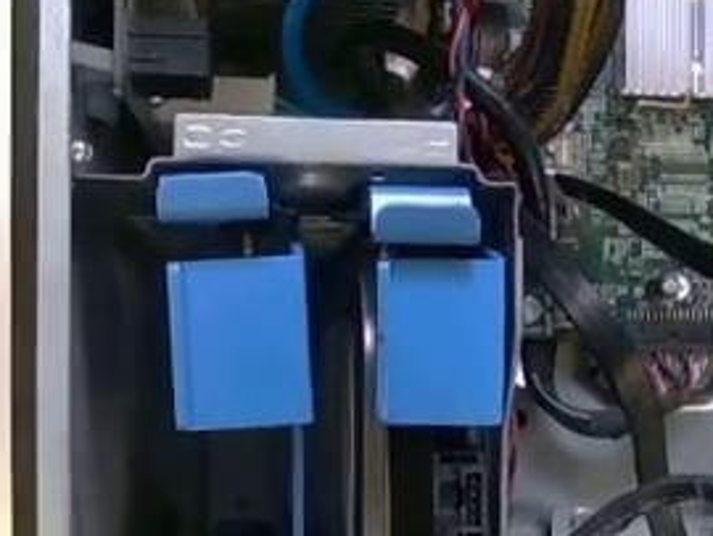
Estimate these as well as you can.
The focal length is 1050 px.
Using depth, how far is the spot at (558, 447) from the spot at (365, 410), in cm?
15.9cm
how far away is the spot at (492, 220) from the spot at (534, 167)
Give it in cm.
6.3cm
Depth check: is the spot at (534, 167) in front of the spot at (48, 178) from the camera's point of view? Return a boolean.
false
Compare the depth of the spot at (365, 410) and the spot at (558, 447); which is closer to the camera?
the spot at (365, 410)
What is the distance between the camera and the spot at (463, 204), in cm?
16.4cm
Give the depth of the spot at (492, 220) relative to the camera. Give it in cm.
17.0cm
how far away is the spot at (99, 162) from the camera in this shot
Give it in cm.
17.3cm
